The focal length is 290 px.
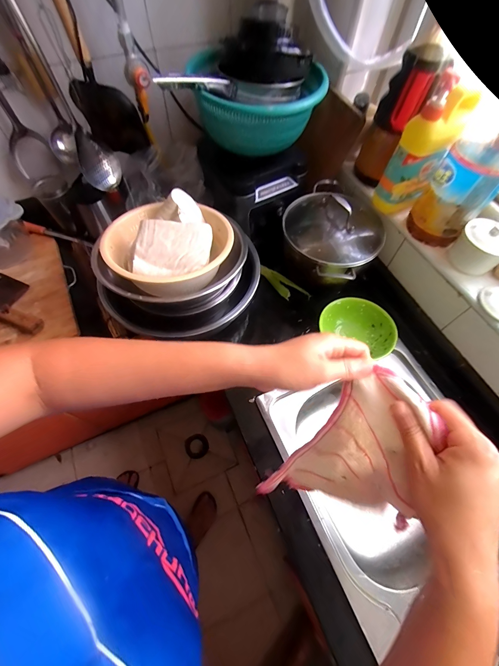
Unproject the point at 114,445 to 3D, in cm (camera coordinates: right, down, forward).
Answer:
(-61.2, 51.2, 130.7)

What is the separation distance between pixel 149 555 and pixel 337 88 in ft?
3.071

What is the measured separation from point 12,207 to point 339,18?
2.880 feet

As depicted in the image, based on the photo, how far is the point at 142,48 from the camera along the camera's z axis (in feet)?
2.131

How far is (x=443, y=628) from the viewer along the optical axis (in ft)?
0.641

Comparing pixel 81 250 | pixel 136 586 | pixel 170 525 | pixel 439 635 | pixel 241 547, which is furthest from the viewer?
pixel 241 547

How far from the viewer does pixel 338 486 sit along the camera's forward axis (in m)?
0.357

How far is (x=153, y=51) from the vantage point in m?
0.675

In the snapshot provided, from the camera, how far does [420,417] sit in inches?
9.58

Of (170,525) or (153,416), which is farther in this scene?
(153,416)

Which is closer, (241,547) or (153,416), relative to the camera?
(241,547)

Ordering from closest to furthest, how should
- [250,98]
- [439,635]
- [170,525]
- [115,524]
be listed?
[439,635] < [115,524] < [170,525] < [250,98]

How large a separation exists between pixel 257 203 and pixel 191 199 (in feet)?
0.523

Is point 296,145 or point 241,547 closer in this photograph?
point 296,145

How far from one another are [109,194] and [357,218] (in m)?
0.647

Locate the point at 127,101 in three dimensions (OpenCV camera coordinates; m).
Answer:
(-0.261, -0.497, 0.617)

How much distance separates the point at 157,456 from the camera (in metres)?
1.299

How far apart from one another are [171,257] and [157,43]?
544 millimetres

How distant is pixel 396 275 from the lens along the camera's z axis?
0.695 meters

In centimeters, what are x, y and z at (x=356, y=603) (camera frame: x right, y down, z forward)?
(17.1, 43.2, 46.0)

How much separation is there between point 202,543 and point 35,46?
1.560 m

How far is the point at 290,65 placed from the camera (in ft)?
1.870

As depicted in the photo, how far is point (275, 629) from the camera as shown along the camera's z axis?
0.993 m
